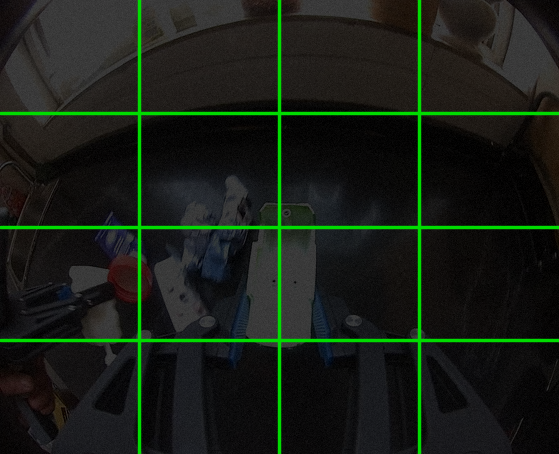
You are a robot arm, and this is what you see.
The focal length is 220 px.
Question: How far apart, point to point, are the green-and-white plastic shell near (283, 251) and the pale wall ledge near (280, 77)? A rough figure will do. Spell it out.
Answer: Two hundred sixty-eight millimetres

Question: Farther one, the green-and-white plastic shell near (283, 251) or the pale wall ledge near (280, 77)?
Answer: The pale wall ledge

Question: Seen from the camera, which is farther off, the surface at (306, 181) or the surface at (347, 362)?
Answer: The surface at (306, 181)

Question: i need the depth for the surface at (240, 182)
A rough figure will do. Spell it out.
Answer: Two hundred seventy millimetres

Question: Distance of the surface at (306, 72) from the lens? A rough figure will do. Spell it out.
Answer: Two hundred forty-seven millimetres

